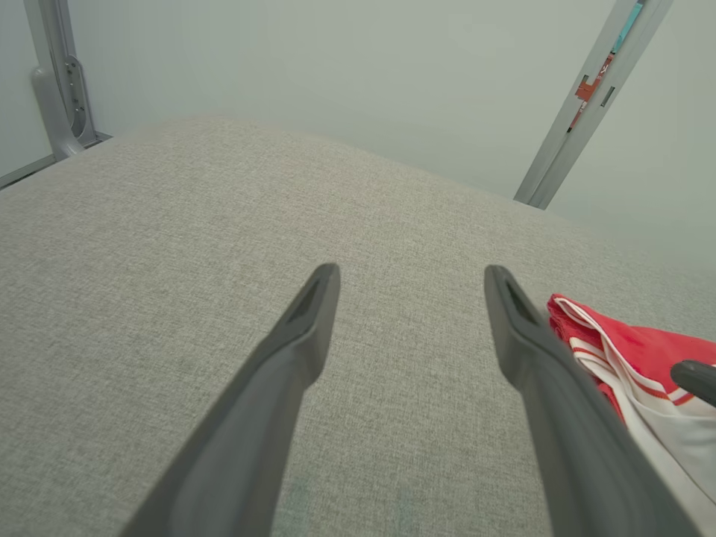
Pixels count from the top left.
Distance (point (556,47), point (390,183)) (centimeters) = 44
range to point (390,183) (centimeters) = 39
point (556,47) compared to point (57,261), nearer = point (57,261)
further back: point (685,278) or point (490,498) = point (685,278)
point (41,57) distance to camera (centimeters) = 69
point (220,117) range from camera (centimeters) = 46
